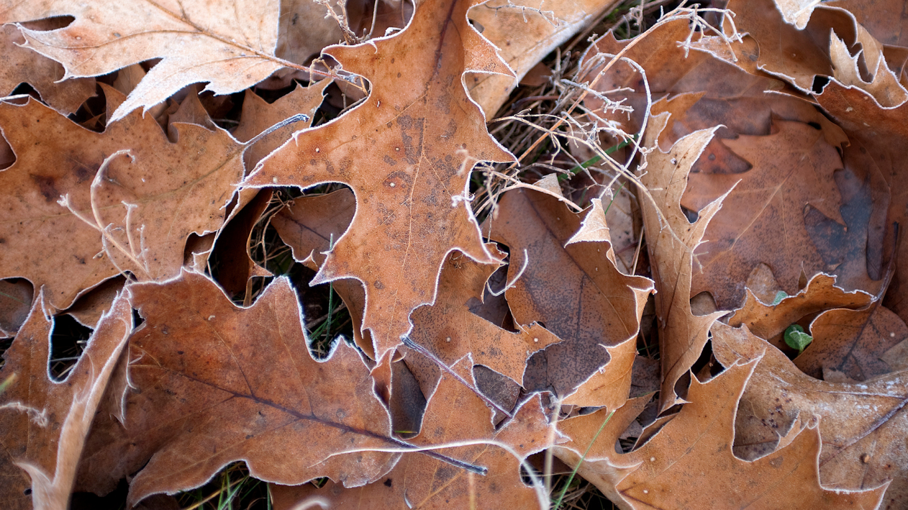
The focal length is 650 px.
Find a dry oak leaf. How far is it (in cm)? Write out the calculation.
Position in the image: (706, 460)
Edges: (562, 447), (883, 487)
Size in the image = sqrt((883 - 562)**2 + (487 - 447)**2) = 323 px
Actual size ~ 10.5 cm
Distance from the camera = focal length * actual size / size in the image = 650 * 10.5 / 323 = 21.1 cm
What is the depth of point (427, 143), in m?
0.217
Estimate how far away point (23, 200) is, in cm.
23.0
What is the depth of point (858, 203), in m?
0.257
